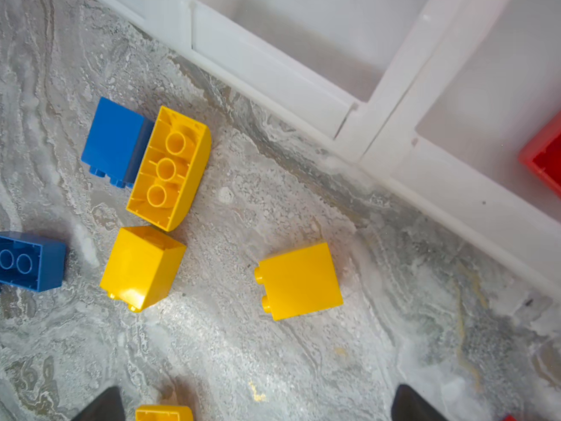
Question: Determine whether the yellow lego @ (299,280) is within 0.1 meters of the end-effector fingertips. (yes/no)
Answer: yes

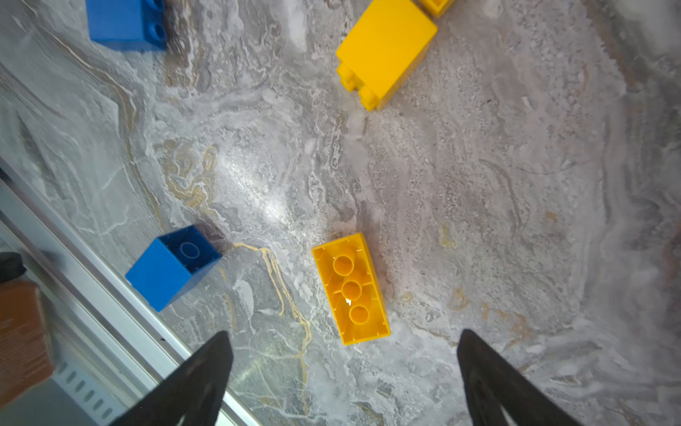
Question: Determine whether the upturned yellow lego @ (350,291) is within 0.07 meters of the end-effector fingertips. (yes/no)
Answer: yes

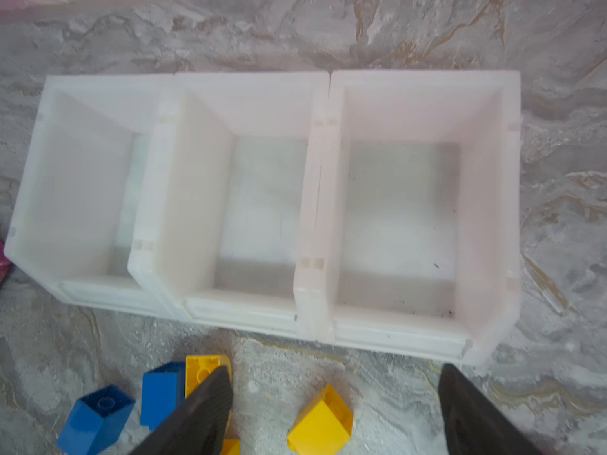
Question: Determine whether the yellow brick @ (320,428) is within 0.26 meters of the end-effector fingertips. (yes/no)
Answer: yes

